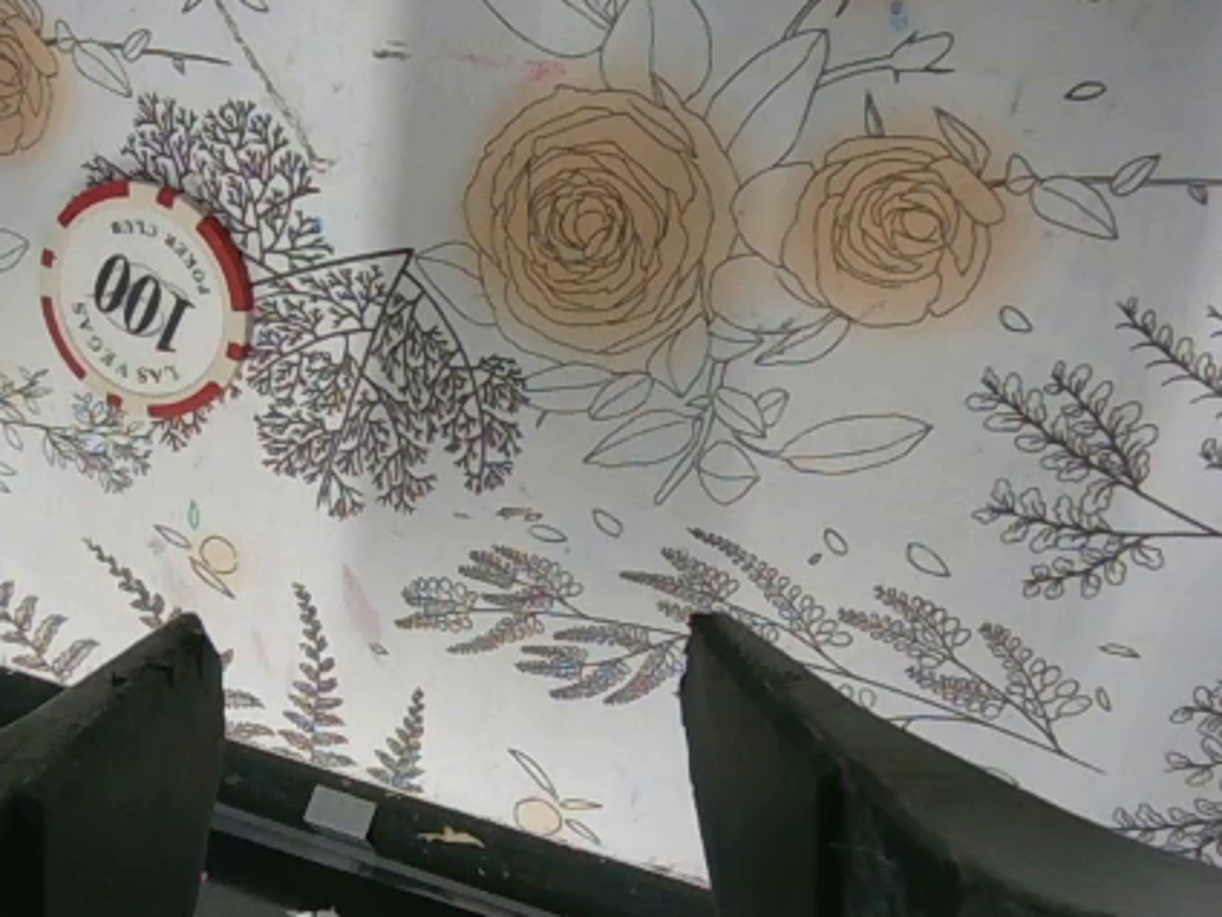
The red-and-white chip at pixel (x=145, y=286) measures 41 mm across.
